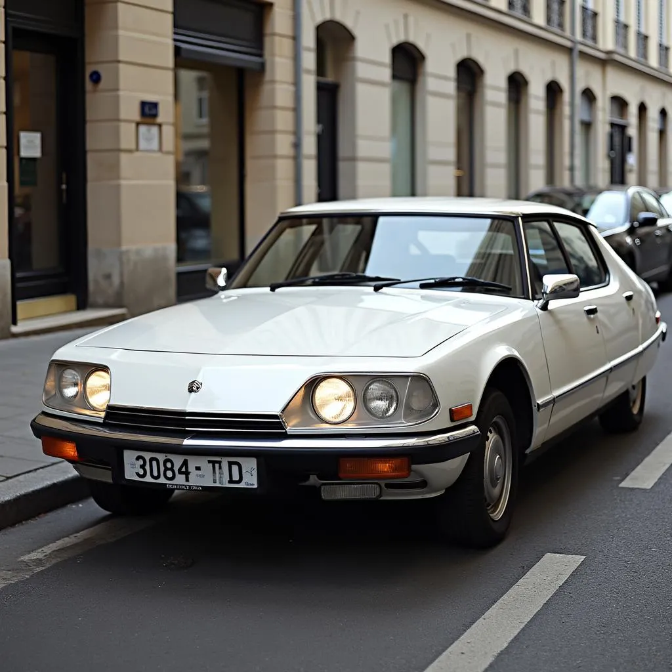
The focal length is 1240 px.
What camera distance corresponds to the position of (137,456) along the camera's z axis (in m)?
4.69

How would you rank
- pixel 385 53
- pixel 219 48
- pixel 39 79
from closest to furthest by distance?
pixel 39 79 → pixel 219 48 → pixel 385 53

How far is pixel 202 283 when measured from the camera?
15.5 meters

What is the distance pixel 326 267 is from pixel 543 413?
4.71ft

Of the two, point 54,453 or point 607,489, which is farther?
point 607,489

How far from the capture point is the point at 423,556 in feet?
16.4

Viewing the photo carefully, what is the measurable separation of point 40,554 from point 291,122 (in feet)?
40.7

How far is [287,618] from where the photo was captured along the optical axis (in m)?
4.26

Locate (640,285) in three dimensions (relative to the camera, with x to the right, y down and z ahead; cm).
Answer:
(187, -31, 762)

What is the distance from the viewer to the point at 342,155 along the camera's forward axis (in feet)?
63.2

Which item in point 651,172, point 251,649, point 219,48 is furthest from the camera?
point 651,172

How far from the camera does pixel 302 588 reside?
4586 millimetres

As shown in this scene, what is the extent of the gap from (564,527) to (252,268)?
7.06 ft

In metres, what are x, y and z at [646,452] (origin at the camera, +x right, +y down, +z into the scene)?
(1.78, 0.67, 7.12)

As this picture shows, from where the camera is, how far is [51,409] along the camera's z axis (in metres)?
5.05

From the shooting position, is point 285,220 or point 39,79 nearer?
point 285,220

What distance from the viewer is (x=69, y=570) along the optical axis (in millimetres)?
4922

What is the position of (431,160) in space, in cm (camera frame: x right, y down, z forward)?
(168, -308, 2180)

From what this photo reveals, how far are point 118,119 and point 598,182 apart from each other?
20.5 meters

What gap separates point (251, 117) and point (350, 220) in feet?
35.1

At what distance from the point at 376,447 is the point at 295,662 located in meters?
0.91

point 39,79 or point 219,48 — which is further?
point 219,48

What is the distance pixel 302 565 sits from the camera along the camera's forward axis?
489 centimetres
